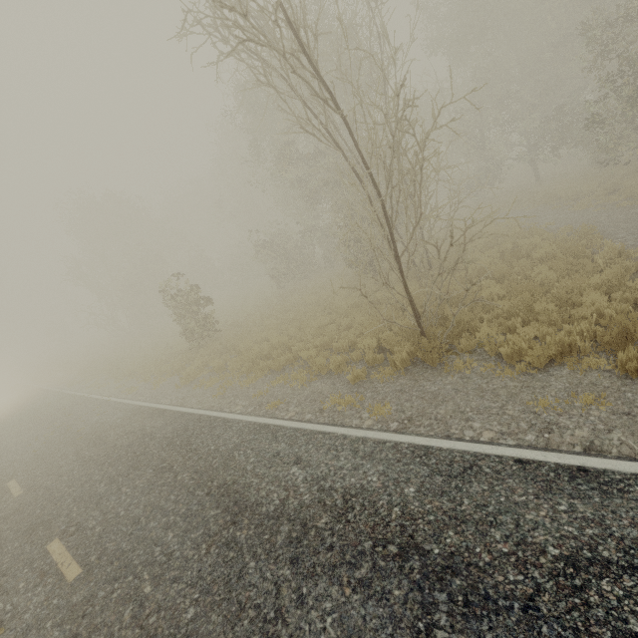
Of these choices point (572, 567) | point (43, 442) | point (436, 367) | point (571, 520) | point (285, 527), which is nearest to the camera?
point (572, 567)

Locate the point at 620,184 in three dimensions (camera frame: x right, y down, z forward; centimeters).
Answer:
(1496, -665, 1582)

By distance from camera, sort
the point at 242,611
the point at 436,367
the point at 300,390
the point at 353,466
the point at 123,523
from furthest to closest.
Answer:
the point at 300,390 → the point at 436,367 → the point at 123,523 → the point at 353,466 → the point at 242,611

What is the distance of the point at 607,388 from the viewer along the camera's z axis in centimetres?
460

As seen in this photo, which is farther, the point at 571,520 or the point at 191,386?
the point at 191,386

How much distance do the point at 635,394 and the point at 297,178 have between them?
16400 mm

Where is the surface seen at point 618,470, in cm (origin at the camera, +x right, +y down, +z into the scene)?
(315, 159, 336)

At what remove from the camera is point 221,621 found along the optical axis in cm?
330

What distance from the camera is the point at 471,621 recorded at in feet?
8.53

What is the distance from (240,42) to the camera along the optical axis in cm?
471

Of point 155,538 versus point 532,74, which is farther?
point 532,74

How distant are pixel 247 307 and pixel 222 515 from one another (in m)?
16.6

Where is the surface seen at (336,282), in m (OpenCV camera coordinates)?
(0.94, -1.95, 17.12)

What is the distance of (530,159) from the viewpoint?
23.5 metres

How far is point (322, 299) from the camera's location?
15.5 metres

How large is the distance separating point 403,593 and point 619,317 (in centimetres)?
504

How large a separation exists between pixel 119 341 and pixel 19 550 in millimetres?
27313

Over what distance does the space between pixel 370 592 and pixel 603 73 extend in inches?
1106

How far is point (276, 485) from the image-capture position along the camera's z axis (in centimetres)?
489

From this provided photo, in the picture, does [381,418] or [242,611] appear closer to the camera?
[242,611]

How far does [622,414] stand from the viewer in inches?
162
